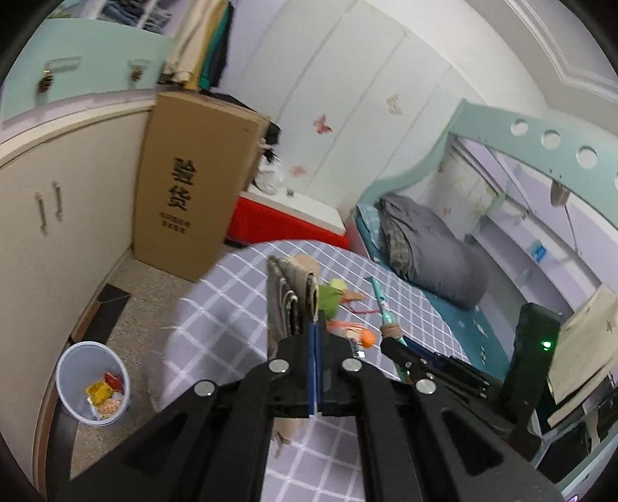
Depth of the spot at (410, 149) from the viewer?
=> 147.1 centimetres
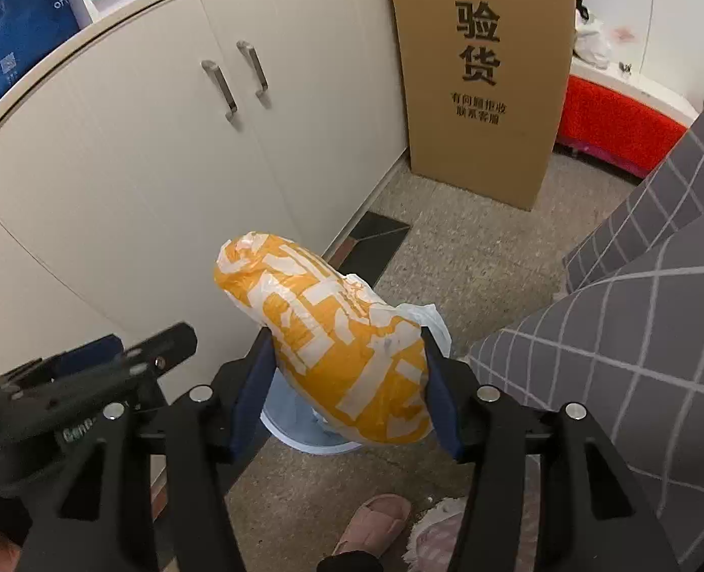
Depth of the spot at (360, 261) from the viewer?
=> 88.2 centimetres
